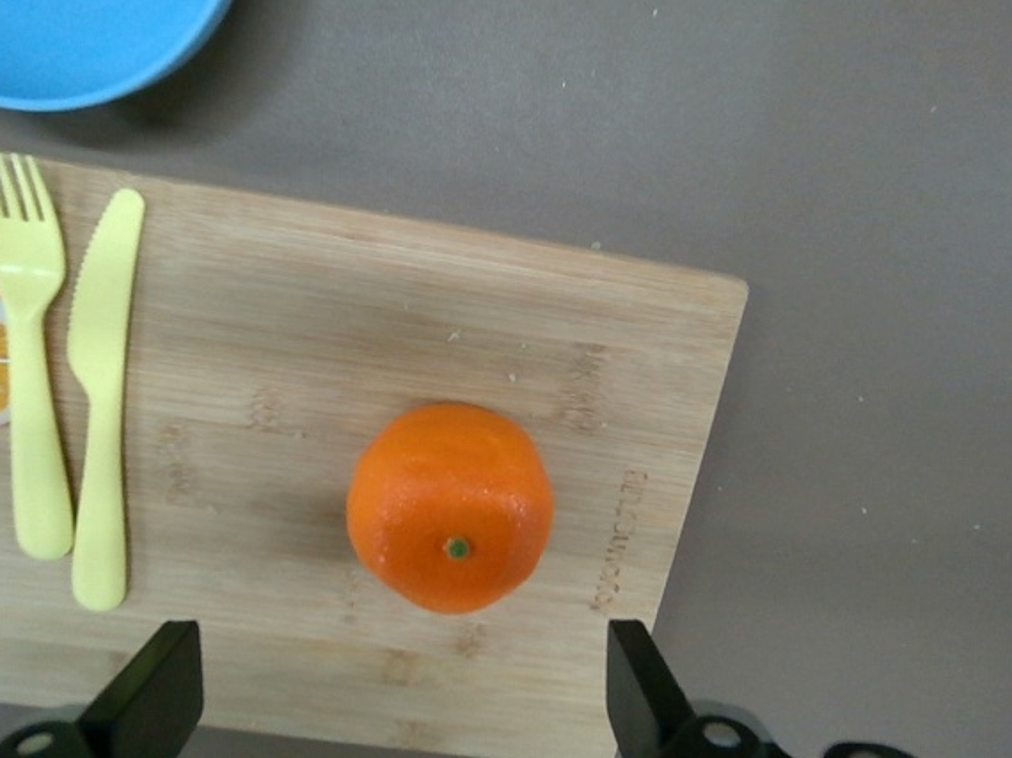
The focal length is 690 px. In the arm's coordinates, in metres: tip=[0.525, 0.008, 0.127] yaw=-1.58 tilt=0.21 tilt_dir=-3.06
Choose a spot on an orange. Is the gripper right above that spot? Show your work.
Orange: pixel (450, 508)
Going straight down, the gripper lands at: (413, 507)
Offset right in the picture ≈ 0.012 m
Offset up in the picture ≈ -0.001 m
Picture right, in the arm's axes = (cos(yaw), sin(yaw)) = (cos(-1.58), sin(-1.58)) = (-0.009, -1.000)
Picture up, in the arm's axes = (-sin(yaw), cos(yaw)) = (1.000, -0.009)
Move = offset right × picture right + offset up × picture up = 0.012 × (-0.009, -1.000) + (-0.001) × (1.000, -0.009) = (-0.001, -0.012) m
Target = tip + move = (0.525, 0.008) + (-0.001, -0.012) = (0.524, -0.004) m
Distance to move = √((-0.001)² + (-0.012)²) = 0.012 m
Lined up (within 0.02 m)? 0.012 < 0.02, so yes
